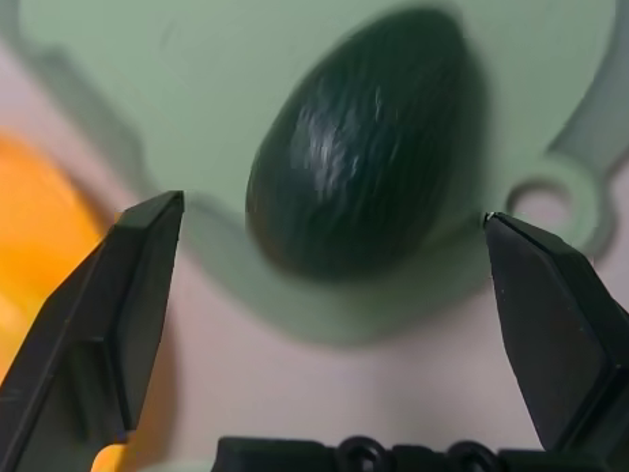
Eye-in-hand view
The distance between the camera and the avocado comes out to 5.8 inches.
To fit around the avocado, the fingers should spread 2.4 inches.
